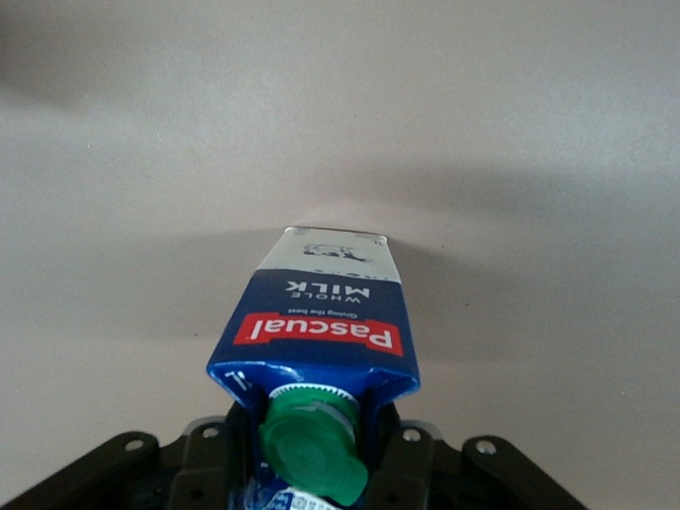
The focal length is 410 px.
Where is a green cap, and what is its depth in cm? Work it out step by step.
Pixel: (308, 429)
Edge pixels: (300, 488), (337, 395)
Size in pixels = sqrt((337 - 300)**2 + (488 - 395)**2) = 100 px
Physical size ~ 2.9 cm
Depth = focal length * physical size / size in pixels = 410 * 2.9 / 100 = 11.9 cm
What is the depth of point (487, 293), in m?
0.323
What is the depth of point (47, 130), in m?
0.295
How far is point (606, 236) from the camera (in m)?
0.310
